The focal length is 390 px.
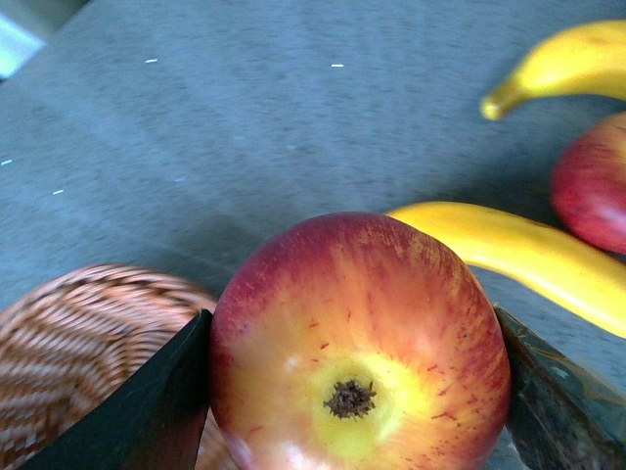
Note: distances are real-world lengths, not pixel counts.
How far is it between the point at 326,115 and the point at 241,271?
0.238 metres

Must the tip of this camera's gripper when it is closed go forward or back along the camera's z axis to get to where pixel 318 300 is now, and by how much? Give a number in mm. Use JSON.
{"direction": "back", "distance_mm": 28}

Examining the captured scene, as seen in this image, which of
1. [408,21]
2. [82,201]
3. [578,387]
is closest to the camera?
[578,387]

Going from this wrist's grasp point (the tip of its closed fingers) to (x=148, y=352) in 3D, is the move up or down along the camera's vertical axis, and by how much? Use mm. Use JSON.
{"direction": "down", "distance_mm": 56}

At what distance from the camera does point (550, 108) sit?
0.863 feet

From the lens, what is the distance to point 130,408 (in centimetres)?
6.5

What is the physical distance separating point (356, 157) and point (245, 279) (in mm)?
220

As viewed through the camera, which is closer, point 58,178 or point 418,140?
point 418,140

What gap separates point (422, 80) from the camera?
290mm

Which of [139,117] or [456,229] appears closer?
[456,229]

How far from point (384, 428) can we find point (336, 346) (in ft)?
0.059

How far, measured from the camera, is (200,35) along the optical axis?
1.160 ft

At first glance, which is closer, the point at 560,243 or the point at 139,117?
the point at 560,243

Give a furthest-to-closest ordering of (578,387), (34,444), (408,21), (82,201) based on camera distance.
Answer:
1. (82,201)
2. (408,21)
3. (34,444)
4. (578,387)

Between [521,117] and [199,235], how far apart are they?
0.814ft

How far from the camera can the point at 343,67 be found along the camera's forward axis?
1.013 ft

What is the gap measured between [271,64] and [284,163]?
9.3cm

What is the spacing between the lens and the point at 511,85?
25.0cm

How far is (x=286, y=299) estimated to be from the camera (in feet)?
0.248

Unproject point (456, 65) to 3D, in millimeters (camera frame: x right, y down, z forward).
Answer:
(106, -130, 286)

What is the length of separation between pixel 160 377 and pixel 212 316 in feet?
0.073

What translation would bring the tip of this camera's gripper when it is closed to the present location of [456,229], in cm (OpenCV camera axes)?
(7.3, -2.8, 11.9)

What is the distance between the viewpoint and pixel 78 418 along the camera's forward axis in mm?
274

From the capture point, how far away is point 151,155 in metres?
0.333

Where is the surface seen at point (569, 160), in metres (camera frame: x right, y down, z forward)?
(0.136, -0.043, 0.204)

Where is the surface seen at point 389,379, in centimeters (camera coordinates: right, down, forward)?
(1.4, 2.5, 7.2)

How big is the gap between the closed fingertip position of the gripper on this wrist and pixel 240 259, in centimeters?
19.8
